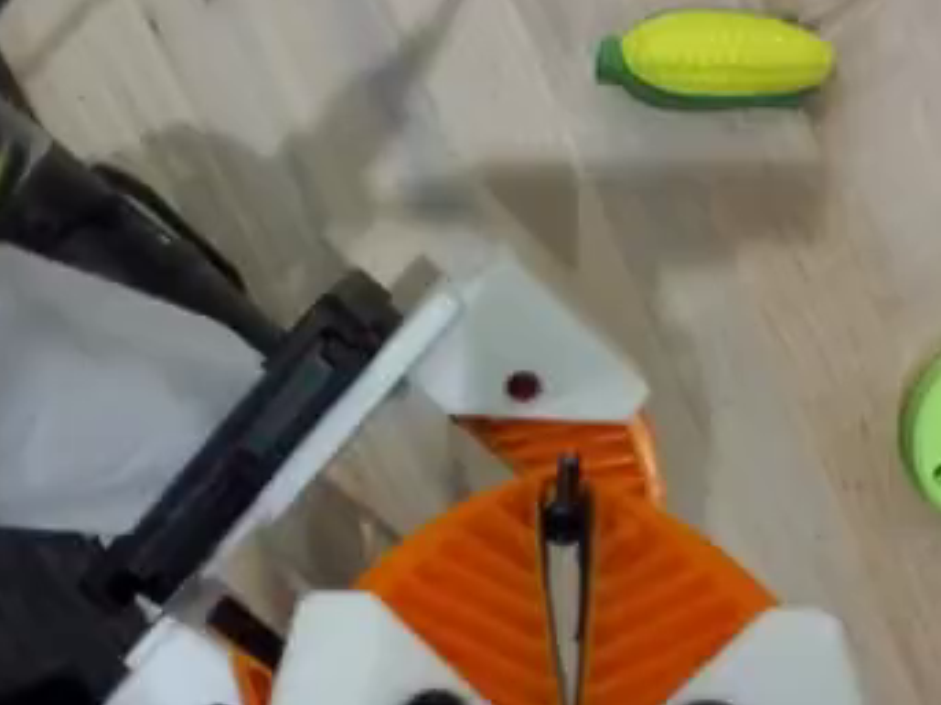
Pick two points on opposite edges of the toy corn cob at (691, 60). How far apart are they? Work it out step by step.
Physical size: about 9.1 cm
Edges: (596, 60), (832, 60)
Size in the image = 832 - 596 = 236 px
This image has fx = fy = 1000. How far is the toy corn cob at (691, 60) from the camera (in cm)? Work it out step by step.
Depth = focal length * physical size / size in the image = 1000 * 9.1 / 236 = 38.6 cm
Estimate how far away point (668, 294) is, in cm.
43.0
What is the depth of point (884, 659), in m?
0.474
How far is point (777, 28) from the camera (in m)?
0.383
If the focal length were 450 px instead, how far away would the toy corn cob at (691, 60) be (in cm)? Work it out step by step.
Depth = focal length * physical size / size in the image = 450 * 9.1 / 236 = 17.4 cm
